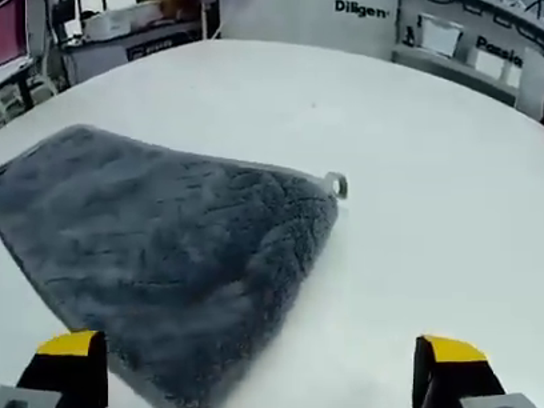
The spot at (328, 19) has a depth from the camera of 205 cm.
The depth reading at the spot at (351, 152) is 32 cm.
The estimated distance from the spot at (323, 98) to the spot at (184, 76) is 33 cm.
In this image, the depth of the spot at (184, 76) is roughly 58 cm.
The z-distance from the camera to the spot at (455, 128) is 41 cm.
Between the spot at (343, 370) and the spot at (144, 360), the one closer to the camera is the spot at (144, 360).
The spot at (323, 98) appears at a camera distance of 46 cm.
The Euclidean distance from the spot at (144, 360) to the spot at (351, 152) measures 30 cm.
